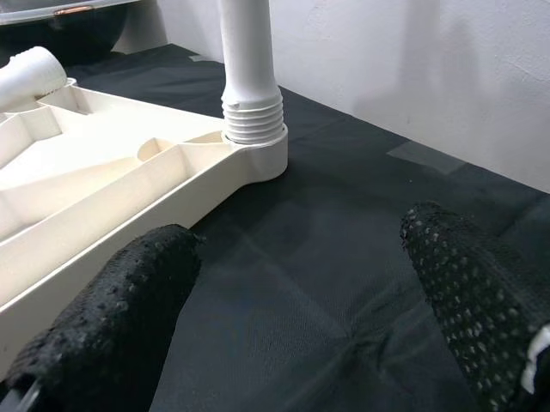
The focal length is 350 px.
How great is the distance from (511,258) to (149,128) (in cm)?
33.7

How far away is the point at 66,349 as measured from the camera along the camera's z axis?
0.177 ft

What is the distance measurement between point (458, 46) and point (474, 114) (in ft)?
0.195

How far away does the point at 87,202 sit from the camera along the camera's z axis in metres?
0.222

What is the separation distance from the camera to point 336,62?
0.391m

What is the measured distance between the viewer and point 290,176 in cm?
28.7

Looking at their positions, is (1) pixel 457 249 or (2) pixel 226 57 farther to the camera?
(2) pixel 226 57

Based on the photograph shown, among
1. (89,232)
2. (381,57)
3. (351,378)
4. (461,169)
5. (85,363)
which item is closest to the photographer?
(85,363)

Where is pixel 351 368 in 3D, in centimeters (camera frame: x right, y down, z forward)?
(3.3, 7.3, 15.6)

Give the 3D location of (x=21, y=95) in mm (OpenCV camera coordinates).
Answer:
(-272, -116, 369)

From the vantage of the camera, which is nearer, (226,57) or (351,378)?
(351,378)

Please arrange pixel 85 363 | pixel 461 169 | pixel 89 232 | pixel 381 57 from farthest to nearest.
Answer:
pixel 381 57
pixel 461 169
pixel 89 232
pixel 85 363

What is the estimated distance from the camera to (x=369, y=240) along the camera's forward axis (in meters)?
0.220

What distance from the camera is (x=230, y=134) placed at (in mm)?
257

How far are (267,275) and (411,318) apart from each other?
8.0cm

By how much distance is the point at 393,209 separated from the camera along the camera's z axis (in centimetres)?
24.3

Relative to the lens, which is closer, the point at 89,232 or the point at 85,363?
the point at 85,363

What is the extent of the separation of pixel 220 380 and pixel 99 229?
130 mm

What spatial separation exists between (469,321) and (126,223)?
174 mm

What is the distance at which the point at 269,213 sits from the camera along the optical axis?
0.250 metres

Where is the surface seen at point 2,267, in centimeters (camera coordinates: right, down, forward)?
(-15.0, 3.4, 18.9)

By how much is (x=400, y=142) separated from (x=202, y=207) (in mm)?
195

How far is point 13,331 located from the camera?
0.159m
